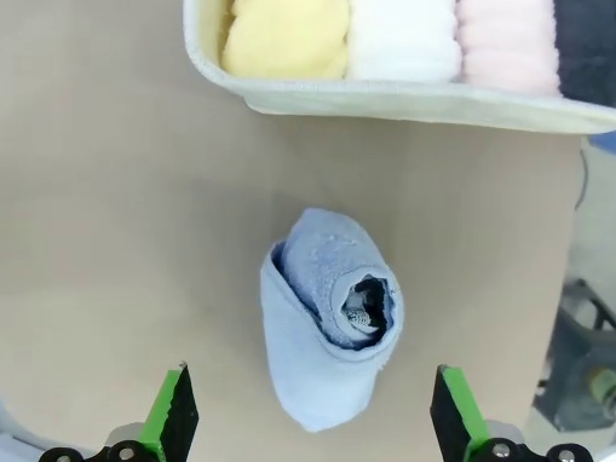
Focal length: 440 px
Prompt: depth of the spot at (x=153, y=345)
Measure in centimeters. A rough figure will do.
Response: I'd estimate 38 cm.

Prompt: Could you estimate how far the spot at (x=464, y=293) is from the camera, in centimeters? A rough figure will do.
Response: The camera is 35 cm from the spot at (x=464, y=293).

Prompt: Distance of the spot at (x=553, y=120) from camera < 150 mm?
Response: no

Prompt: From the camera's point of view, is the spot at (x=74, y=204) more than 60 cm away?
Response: no

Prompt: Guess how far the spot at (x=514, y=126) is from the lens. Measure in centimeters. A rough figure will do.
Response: 30 cm or so.

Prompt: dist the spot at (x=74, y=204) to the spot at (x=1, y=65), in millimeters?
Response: That's roughly 163 mm.

